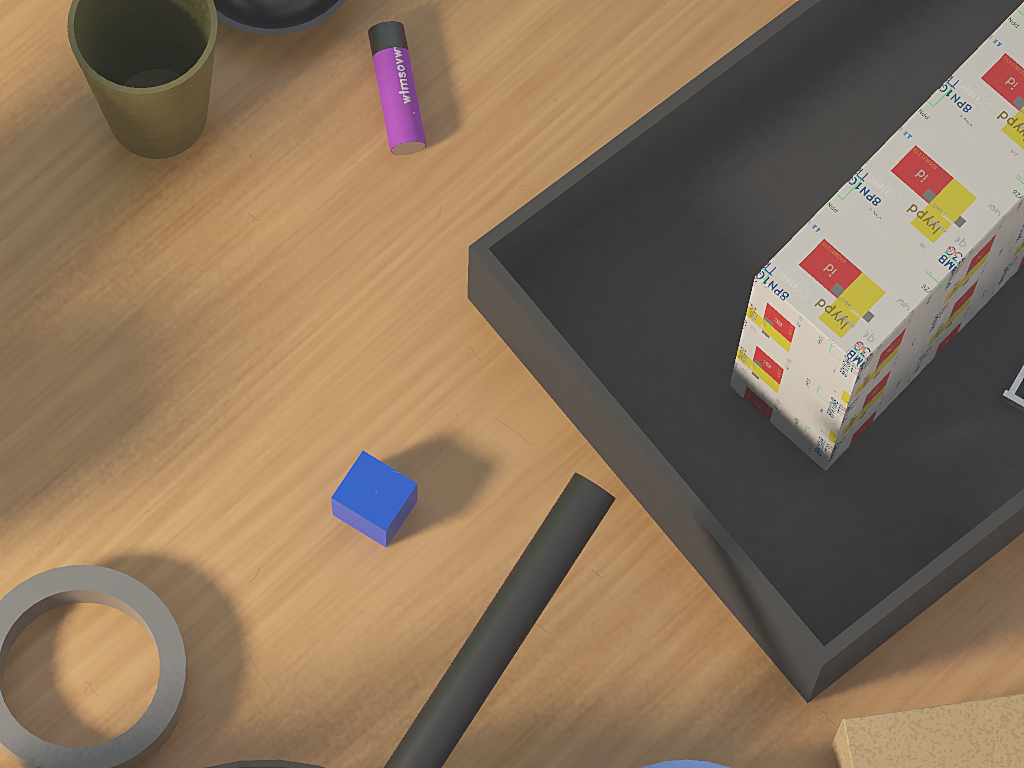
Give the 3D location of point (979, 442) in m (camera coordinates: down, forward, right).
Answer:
(0.028, 1.955, 0.227)

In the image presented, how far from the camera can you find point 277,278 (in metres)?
1.977

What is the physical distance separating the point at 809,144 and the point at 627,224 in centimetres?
10.0

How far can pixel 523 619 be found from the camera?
179.2cm

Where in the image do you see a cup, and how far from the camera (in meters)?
(147, 60), 1.996 meters

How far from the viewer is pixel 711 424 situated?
6.416 ft

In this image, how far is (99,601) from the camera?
6.299 feet

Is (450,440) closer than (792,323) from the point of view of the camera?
No

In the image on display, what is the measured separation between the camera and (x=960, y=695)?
1920mm

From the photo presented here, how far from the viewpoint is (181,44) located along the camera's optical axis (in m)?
1.973

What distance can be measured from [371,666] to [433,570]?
56mm

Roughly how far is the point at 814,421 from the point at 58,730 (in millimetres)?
386

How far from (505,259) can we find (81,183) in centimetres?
21.9

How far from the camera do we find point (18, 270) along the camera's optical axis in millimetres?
1976

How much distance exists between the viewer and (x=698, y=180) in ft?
6.541

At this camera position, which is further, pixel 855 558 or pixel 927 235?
pixel 855 558

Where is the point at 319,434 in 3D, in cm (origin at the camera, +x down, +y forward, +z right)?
(2.4, 195.3, -9.3)
